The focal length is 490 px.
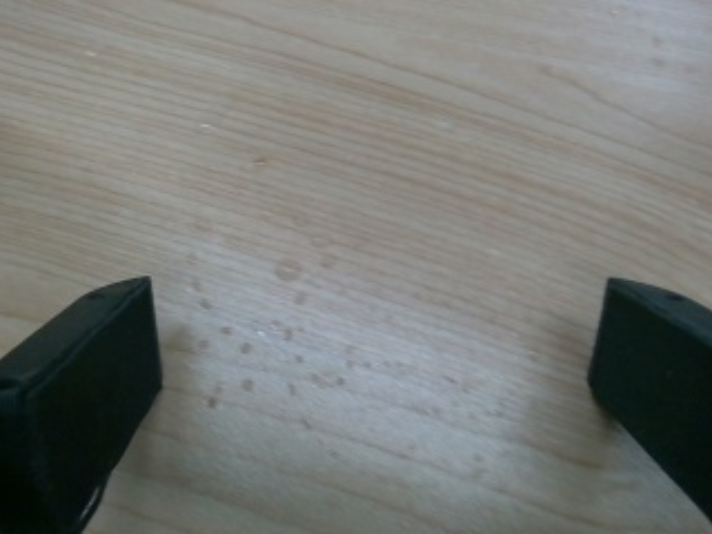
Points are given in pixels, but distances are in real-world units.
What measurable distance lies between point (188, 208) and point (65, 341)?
0.056 m

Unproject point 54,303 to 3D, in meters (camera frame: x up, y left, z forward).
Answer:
(-0.008, 0.066, 0.102)

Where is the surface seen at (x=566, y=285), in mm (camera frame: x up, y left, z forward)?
(-4, -47, 110)

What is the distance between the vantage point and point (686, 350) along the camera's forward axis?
69 mm

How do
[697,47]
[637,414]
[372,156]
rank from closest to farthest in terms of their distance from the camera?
[637,414], [372,156], [697,47]

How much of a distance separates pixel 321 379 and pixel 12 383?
0.057 m

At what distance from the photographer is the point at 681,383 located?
0.230 feet

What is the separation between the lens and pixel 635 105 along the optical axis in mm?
132

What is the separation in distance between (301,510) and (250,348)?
33mm

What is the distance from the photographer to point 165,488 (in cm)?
9.0

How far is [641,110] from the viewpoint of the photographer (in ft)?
0.432

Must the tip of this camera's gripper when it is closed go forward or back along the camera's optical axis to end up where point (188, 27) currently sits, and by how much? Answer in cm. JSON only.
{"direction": "forward", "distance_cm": 2.3}

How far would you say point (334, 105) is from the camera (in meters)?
0.127

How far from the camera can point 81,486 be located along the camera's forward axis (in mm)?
62

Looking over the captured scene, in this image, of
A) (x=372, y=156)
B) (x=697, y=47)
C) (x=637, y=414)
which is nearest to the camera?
(x=637, y=414)

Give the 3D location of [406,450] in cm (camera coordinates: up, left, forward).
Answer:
(-3.6, -1.0, 9.5)

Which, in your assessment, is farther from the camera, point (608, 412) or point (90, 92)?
point (90, 92)

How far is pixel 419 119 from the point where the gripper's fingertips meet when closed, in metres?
0.049

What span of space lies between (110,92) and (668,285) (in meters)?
0.146

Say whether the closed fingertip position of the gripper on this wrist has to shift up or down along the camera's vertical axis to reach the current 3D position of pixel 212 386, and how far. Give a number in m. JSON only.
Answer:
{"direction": "down", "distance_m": 0.018}

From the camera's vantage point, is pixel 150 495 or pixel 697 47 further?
pixel 697 47

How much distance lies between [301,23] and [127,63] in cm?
5.0

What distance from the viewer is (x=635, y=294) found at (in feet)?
0.260

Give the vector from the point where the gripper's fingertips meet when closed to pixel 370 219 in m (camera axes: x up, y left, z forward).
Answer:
(0.018, 0.000, 0.002)

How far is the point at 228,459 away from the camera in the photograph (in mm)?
92

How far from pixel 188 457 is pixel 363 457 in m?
0.034
